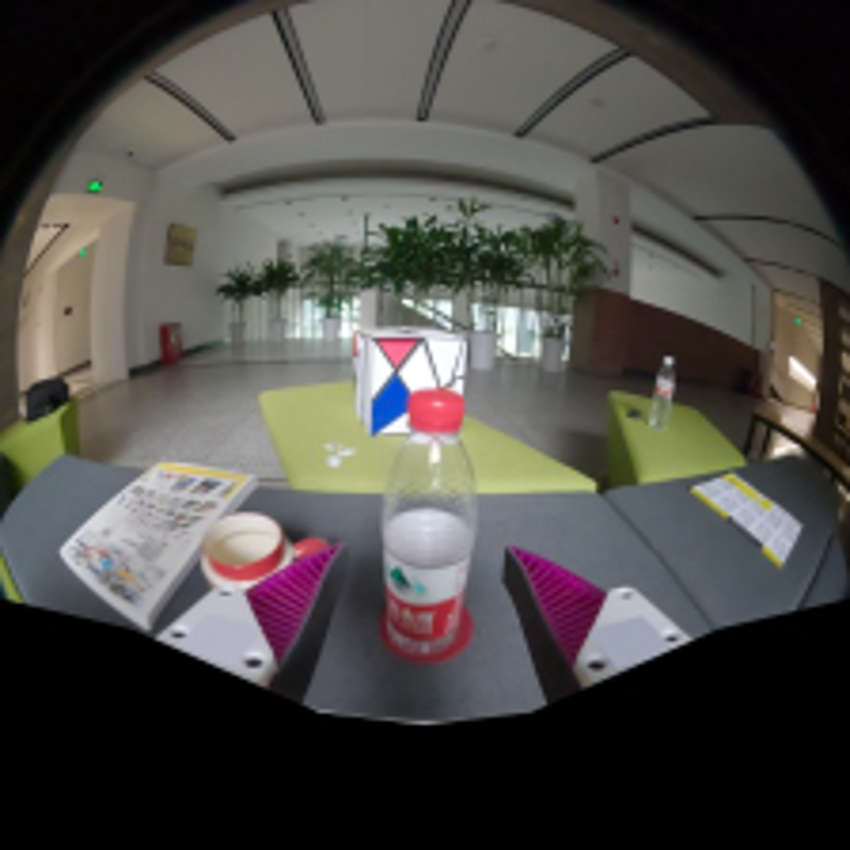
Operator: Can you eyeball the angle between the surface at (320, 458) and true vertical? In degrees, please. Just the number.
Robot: 87
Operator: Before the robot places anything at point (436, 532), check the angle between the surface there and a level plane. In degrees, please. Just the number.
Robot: 83
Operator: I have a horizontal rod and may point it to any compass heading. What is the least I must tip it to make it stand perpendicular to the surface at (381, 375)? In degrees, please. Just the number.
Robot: 2
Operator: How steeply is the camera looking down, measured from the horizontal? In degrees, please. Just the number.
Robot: 20
